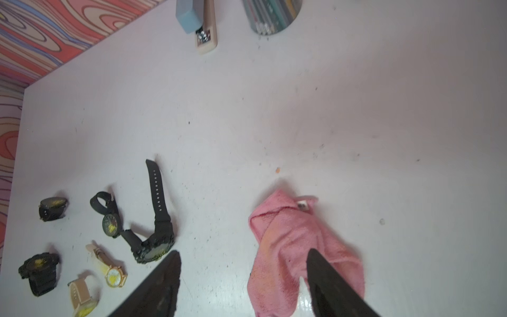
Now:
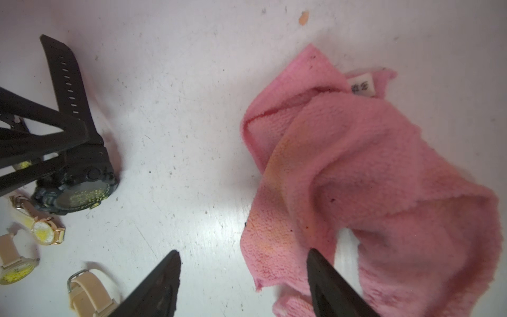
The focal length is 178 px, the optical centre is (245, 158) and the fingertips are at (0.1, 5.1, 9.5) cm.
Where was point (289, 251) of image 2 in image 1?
[274, 292]
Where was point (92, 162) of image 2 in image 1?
[166, 231]
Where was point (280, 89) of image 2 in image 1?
[265, 206]
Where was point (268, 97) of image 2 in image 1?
[261, 209]
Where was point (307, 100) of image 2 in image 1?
[278, 211]
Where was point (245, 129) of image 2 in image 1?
[250, 221]
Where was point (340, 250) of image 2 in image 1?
[301, 290]
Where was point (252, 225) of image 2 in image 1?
[254, 275]
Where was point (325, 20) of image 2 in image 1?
[287, 172]
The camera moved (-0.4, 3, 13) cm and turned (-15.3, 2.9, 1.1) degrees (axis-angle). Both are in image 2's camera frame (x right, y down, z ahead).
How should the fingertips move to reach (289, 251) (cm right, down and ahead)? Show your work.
In image 1: (274, 292)
Lens distortion: small
Without the rotation = (274, 292) rotated by (15.3, -2.9, -1.1) degrees = (263, 228)
Parallax in x = 263 - 289 = -26 px
Pixels from centre = 263 - 245 = 18 px
Depth = (focal length * move right - pixels from centre * move ahead) / parallax = (178 * (-0.4) - 18 * 13) / (-26) = (-71.2 - 234) / (-26) = -305.2 / (-26) = 11.7 cm
Right of the camera ~ 3.0 cm
Down from the camera ~ 5.7 cm
Offset = (right, down, depth) - fingertips = (3.0, 5.7, 11.7) - (0.1, 5.1, 9.5) = (2.9, 0.6, 2.2) cm
Between the fingers? no
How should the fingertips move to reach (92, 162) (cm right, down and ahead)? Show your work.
In image 1: (166, 231)
Lens distortion: small
Without the rotation = (166, 231) rotated by (15.3, -2.9, -1.1) degrees = (162, 182)
Parallax in x = 162 - 92 = 70 px
Pixels from centre = 162 - 245 = -83 px
Depth = (focal length * move right - pixels from centre * move ahead) / parallax = (178 * (-0.4) - (-83) * 13) / 70 = (-71.2 - (-1079)) / 70 = 1007.8 / 70 = 14.4 cm
Right of the camera = (x - centre x) * depth / focal length = (92 - 245) * 14.4 / 178 = -12.4 cm
Down from the camera = (y - centre y) * depth / focal length = (162 - 158) * 14.4 / 178 = 0.3 cm
Offset = (right, down, depth) - fingertips = (-12.4, 0.3, 14.4) - (0.1, 5.1, 9.5) = (-12.5, -4.8, 4.9) cm
Between the fingers? no
